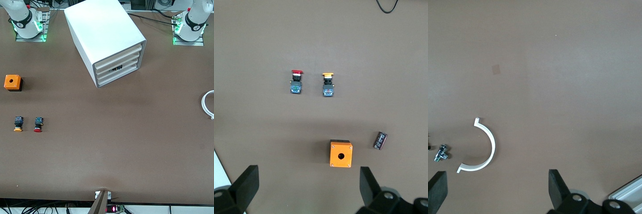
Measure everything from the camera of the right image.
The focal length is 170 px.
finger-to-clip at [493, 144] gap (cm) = 40.2
